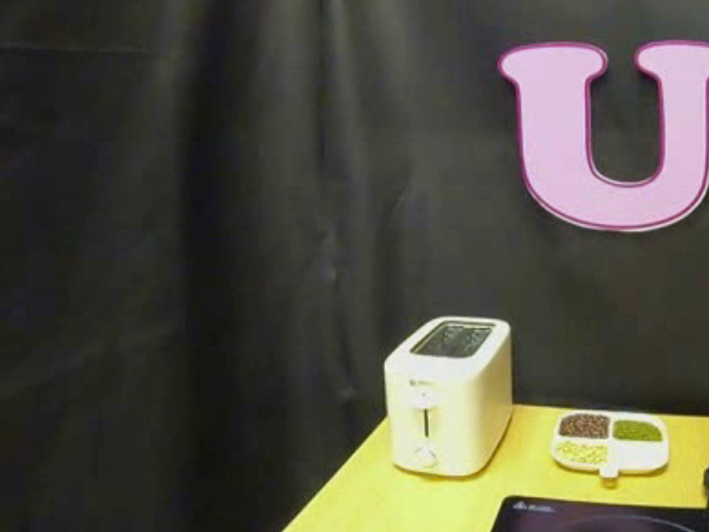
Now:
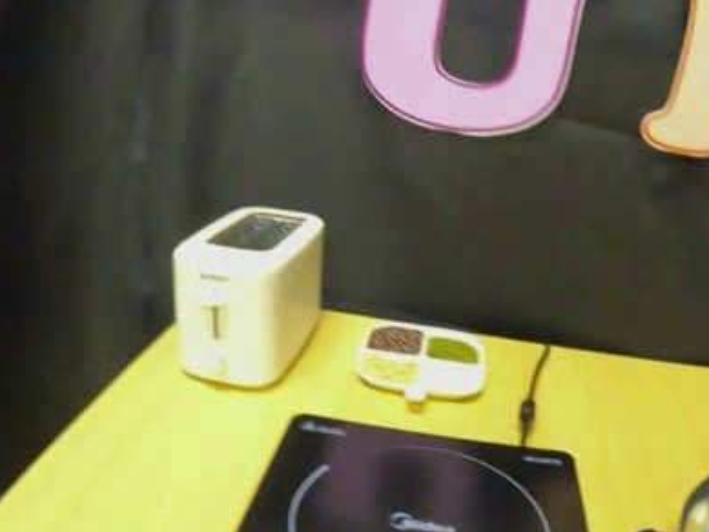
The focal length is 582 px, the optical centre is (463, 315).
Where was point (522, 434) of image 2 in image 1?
[707, 498]
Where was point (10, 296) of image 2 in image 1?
[219, 401]
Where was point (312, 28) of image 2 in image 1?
[469, 142]
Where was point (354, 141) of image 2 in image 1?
[526, 245]
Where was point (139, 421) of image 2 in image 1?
[359, 510]
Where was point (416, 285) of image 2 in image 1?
[601, 374]
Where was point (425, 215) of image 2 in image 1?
[603, 307]
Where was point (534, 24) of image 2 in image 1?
[672, 120]
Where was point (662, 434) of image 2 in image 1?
out of view
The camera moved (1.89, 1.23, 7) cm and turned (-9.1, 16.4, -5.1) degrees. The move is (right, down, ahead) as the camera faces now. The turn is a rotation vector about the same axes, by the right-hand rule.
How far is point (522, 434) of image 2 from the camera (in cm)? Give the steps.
Match in image 1: (707, 498)
Lens distortion: too large to triangulate
Estimated depth ~ 59.9 cm
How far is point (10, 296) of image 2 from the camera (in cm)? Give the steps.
Match in image 1: (219, 401)
Lens distortion: too large to triangulate
Estimated depth ~ 57.1 cm
